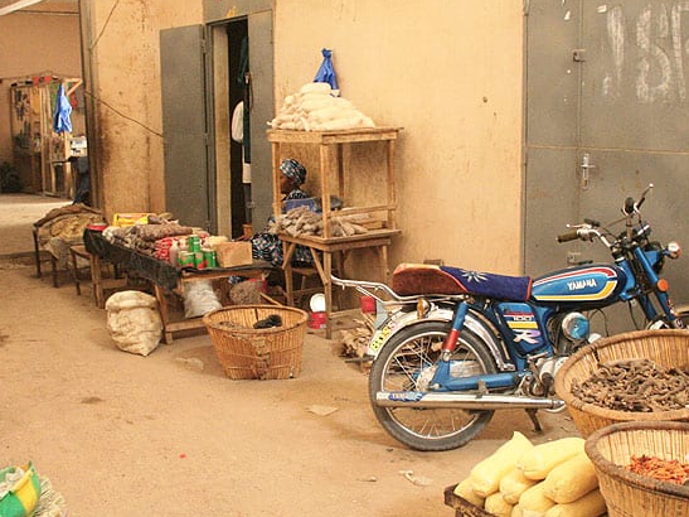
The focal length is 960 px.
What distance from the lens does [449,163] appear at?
714 centimetres

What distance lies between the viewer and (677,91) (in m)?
5.43

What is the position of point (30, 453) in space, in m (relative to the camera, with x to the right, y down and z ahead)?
(-1.71, 1.06, 5.26)

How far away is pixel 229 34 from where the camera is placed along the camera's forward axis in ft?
34.9

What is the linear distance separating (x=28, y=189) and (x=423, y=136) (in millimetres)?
14879

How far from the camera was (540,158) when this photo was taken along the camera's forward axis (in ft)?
20.7

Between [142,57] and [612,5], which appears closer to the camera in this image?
[612,5]

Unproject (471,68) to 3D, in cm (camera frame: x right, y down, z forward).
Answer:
(90, -135, 686)

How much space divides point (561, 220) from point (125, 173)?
7.09m

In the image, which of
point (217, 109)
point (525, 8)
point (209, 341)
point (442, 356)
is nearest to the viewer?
point (442, 356)

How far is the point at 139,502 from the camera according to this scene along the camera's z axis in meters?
4.61

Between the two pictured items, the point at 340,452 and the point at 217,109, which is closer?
the point at 340,452

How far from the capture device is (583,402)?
3.75 m

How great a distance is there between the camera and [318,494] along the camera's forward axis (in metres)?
4.65

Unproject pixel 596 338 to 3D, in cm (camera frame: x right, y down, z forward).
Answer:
(131, 42, 500)

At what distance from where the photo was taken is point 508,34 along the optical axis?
21.4ft

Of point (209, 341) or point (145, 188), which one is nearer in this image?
point (209, 341)

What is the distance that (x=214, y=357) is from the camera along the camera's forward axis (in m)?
7.16

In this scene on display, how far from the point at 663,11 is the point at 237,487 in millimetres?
3488

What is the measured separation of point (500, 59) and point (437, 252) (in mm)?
1556

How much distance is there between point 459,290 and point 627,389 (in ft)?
4.13

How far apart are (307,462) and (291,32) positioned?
16.2ft

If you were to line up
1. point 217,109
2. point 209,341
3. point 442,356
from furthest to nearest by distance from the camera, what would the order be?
point 217,109 > point 209,341 > point 442,356
